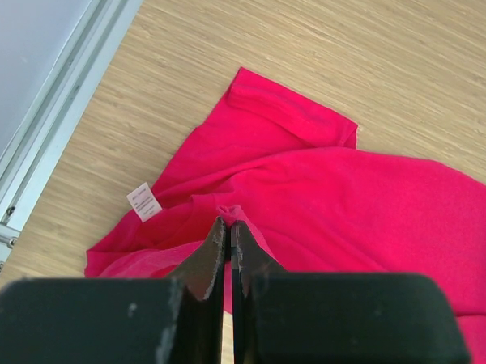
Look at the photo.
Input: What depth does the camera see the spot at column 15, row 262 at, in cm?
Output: Its depth is about 34.3 centimeters.
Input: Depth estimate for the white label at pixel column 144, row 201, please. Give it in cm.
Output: 34.9 centimeters or so.
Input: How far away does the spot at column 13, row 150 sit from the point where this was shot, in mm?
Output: About 379 millimeters.
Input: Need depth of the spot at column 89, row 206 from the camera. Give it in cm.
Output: Estimated at 36.4 centimeters.
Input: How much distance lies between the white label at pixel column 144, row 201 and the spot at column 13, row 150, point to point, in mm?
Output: 182 millimeters or so.
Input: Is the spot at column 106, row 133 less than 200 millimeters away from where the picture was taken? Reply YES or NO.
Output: NO
